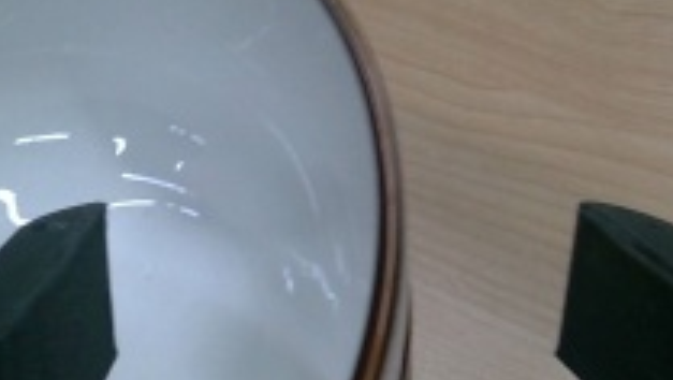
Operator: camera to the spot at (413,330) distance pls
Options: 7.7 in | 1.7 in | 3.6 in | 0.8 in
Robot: 7.7 in
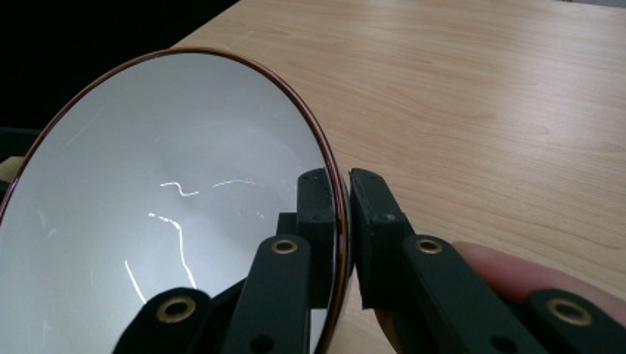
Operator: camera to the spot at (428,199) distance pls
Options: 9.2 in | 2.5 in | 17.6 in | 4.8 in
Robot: 9.2 in
